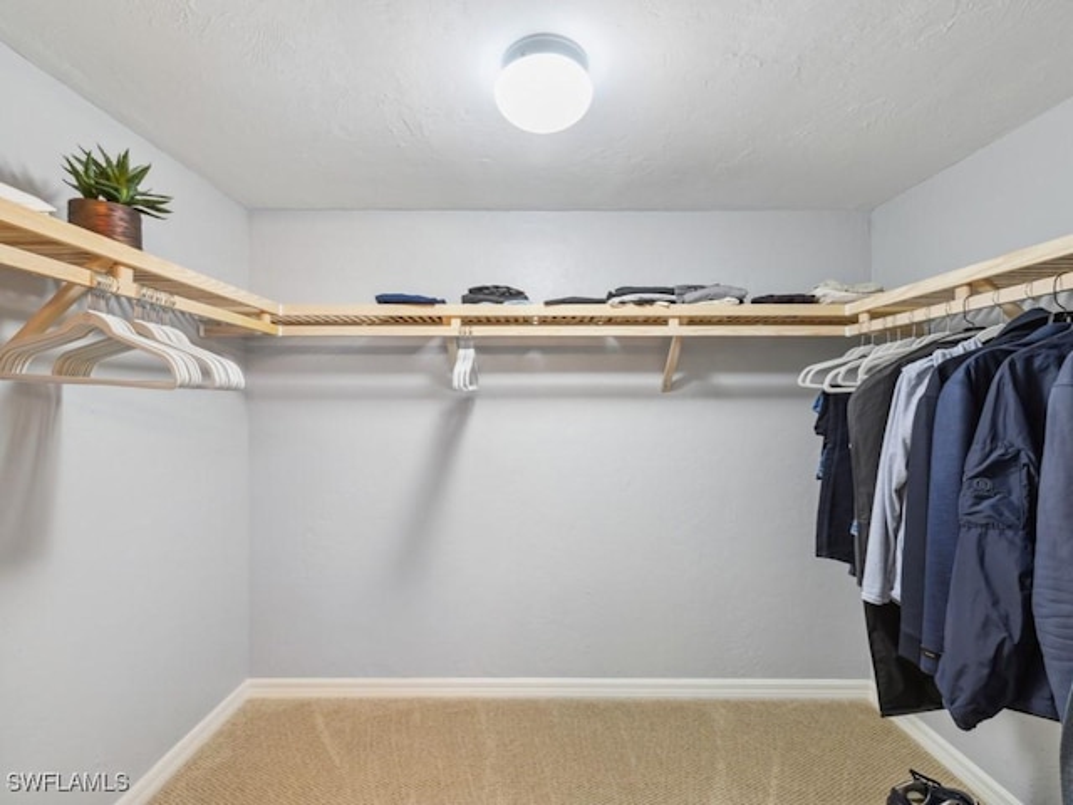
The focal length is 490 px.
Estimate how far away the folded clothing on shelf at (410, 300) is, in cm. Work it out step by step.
Edge pixels: (374, 298), (445, 300)
Physical size ≈ 27.7 cm
Size in the image = √((445 - 374)² + (300 - 298)²) = 71 px
Depth = focal length × physical size / size in the image = 490 × 27.7 / 71 = 191.2 cm
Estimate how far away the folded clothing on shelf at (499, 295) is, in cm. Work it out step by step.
Edge pixels: (461, 297), (528, 297)
Physical size ≈ 27.6 cm
Size in the image = 528 - 461 = 67 px
Depth = focal length × physical size / size in the image = 490 × 27.6 / 67 = 201.9 cm
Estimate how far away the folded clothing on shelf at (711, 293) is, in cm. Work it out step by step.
Edge pixels: (674, 293), (748, 293)
Physical size ≈ 29.0 cm
Size in the image = 748 - 674 = 74 px
Depth = focal length × physical size / size in the image = 490 × 29.0 / 74 = 192.0 cm
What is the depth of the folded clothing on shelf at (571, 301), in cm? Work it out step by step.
Edge pixels: (544, 301), (606, 300)
Physical size ≈ 24.7 cm
Size in the image = √((606 - 544)² + (301 - 300)²) = 62 px
Depth = focal length × physical size / size in the image = 490 × 24.7 / 62 = 195.2 cm
